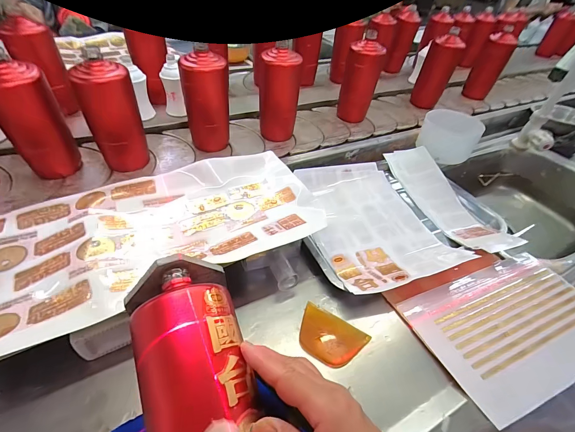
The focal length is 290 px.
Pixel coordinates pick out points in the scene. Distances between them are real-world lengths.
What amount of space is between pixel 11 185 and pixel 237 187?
1.265ft

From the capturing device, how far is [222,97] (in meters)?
0.555

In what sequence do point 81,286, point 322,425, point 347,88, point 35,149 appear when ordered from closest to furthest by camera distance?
1. point 322,425
2. point 81,286
3. point 35,149
4. point 347,88

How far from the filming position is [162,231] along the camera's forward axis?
40.6 cm

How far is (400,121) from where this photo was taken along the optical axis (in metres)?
0.796

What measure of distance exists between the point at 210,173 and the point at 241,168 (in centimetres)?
5.5

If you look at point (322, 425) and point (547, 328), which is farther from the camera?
point (547, 328)

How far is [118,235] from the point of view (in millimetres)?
388

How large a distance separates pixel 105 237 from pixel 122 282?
8.2cm

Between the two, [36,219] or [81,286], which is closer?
[81,286]

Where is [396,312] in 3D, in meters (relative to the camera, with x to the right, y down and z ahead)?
(0.149, 0.131, 0.400)

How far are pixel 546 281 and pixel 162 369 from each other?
53.6cm

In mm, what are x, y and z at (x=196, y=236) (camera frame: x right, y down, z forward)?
(-126, 28, 408)

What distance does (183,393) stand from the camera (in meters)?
0.207

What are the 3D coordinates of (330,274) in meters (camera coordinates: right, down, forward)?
(0.061, 0.082, 0.419)

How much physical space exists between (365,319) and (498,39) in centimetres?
96.4

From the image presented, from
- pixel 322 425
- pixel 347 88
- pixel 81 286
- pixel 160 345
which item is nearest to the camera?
pixel 322 425

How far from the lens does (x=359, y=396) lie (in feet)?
1.048

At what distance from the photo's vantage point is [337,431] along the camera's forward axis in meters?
0.190

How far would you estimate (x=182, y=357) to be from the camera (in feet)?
0.715

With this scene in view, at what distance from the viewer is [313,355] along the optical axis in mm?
346

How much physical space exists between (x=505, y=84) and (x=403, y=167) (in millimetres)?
828

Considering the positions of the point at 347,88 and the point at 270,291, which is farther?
the point at 347,88
